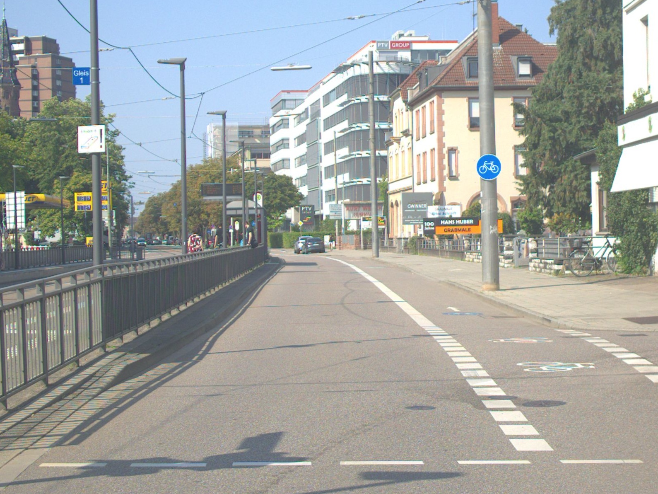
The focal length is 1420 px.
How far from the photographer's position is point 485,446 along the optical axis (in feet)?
32.6

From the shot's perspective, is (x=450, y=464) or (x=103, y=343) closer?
(x=450, y=464)

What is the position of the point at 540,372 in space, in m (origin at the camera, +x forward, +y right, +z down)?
(14.40, 2.15, 1.27)

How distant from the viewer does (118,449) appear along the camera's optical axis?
9.82m

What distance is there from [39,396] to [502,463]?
4638mm

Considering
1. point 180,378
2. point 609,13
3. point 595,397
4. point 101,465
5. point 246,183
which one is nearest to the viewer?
point 101,465

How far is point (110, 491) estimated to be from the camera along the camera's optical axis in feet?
27.4

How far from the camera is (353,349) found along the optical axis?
57.1 ft

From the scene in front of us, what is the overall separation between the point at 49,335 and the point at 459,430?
384 cm

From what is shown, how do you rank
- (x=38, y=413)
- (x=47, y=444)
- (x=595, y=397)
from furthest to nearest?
(x=595, y=397) → (x=38, y=413) → (x=47, y=444)

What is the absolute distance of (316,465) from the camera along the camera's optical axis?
9.19 metres

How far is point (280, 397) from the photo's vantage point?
12787 mm

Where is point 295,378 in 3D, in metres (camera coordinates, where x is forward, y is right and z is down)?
(14.31, -0.34, 1.31)

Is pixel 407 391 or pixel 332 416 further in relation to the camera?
pixel 407 391

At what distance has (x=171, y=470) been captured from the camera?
353 inches

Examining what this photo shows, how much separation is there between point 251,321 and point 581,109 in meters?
37.3

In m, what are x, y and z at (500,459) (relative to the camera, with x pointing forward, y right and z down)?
(9.47, 1.15, 1.41)

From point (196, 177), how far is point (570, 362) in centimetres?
1323

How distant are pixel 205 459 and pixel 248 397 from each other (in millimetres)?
3214

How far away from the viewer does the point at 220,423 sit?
11.1 meters

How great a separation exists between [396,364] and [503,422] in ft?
14.4

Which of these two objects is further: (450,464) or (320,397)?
(320,397)

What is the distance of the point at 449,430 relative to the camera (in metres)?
10.8
